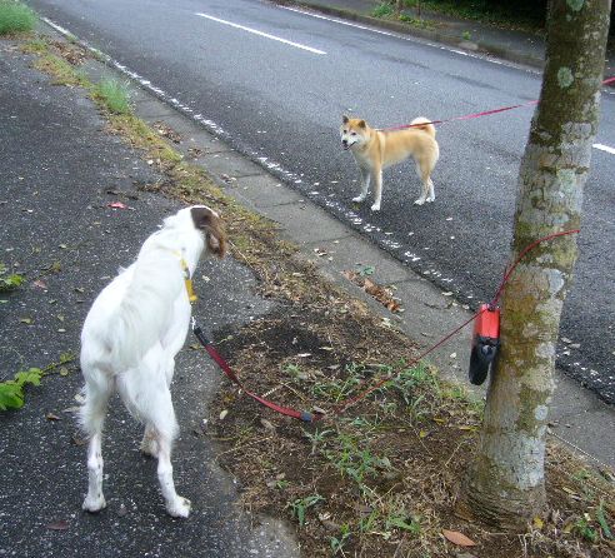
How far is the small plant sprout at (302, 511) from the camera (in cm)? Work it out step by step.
Edge pixels: (321, 495), (298, 524)
Actual size ~ 14.2 cm
Size in the image = sqrt((321 - 298)**2 + (524 - 495)**2) = 37 px
Focal length ~ 710 px
Distance from the camera = focal length * actual size / size in the image = 710 * 14.2 / 37 = 272.5 cm
